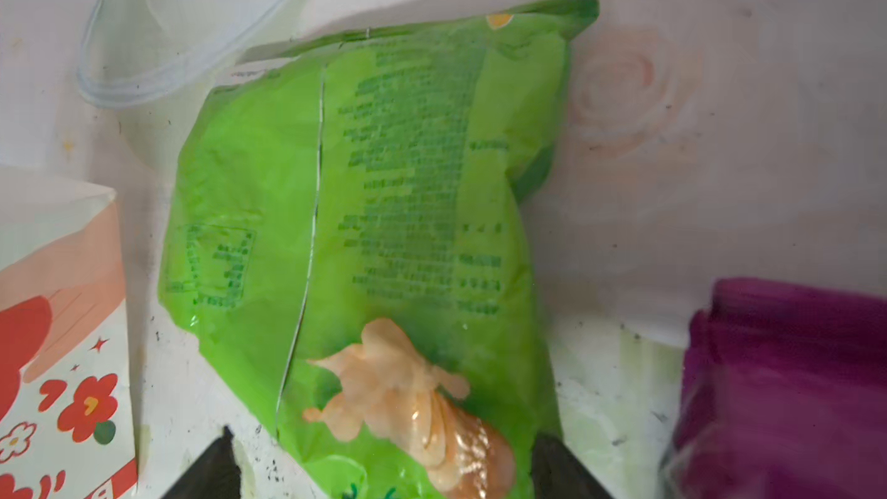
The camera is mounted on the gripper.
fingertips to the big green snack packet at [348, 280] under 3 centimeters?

No

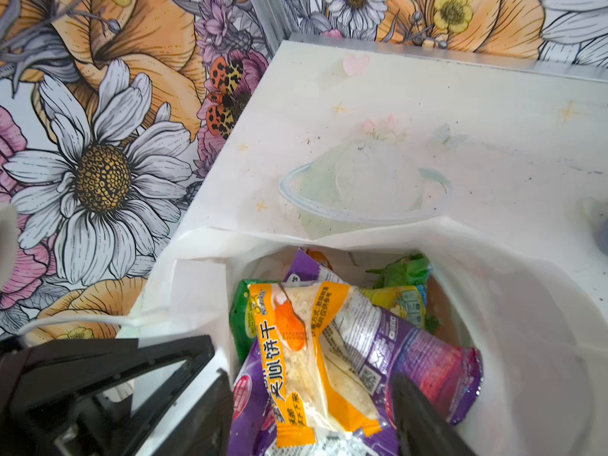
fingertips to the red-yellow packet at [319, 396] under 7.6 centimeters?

Yes

